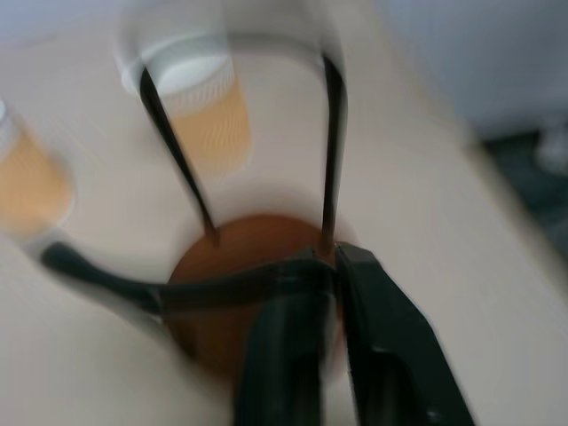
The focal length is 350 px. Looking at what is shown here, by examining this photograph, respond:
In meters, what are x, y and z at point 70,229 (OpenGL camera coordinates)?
(-0.143, -0.010, -0.233)

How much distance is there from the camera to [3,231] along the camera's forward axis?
0.24 m

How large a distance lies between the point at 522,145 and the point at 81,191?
3.199ft

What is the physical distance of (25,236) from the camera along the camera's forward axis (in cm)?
23.7

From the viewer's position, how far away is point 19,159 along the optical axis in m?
0.24

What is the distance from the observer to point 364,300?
0.07 meters

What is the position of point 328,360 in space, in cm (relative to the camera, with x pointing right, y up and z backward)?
(0.9, -3.1, -7.3)

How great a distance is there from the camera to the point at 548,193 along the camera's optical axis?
0.81 m

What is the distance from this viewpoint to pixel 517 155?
2.805ft

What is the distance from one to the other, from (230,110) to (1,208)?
18.2 centimetres

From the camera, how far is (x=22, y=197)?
250 millimetres

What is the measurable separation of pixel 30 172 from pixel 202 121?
0.430 ft

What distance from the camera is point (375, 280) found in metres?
0.07

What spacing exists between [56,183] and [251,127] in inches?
5.94

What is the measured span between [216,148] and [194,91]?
43mm

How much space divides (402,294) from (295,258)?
26mm

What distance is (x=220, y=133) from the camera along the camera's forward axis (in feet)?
0.80

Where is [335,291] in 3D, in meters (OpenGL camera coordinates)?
(0.012, -0.018, -0.081)
